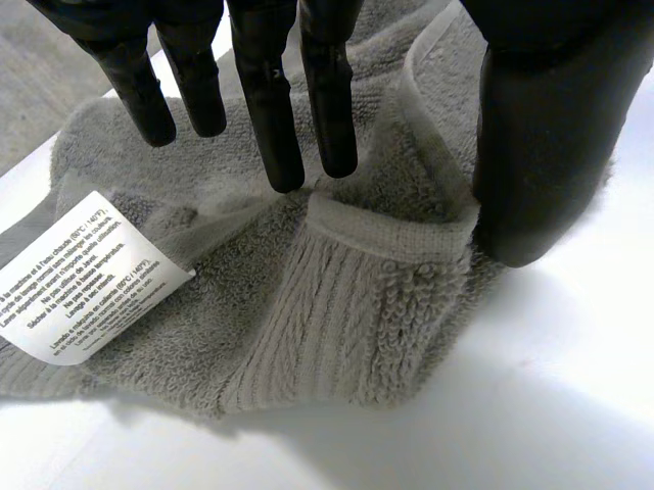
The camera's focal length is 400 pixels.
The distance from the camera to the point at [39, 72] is 55.0 cm.
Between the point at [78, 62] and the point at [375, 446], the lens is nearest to the point at [375, 446].
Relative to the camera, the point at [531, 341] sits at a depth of 16.9 cm.
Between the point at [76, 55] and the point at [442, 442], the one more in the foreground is the point at [442, 442].
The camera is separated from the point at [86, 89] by 59.4 cm.
